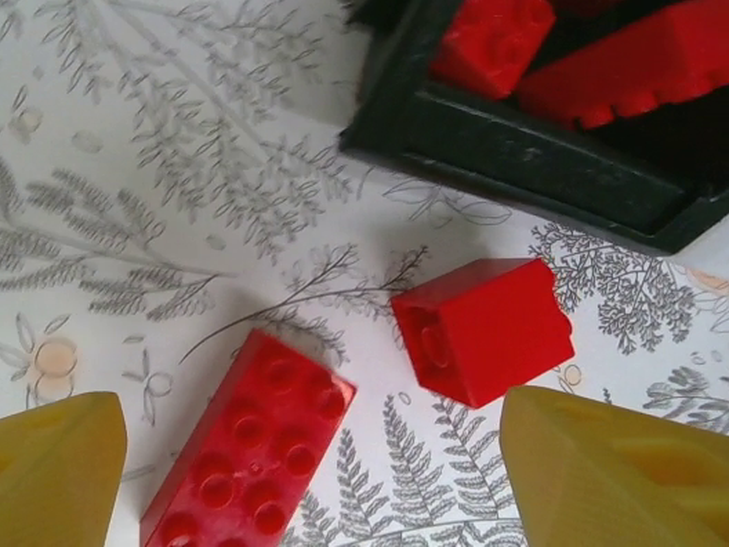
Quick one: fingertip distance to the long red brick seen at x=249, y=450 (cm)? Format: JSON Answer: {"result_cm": 5.8}
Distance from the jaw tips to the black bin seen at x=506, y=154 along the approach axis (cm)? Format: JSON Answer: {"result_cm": 7.4}
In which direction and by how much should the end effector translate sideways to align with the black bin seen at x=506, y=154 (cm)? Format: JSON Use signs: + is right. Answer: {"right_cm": 5.5}
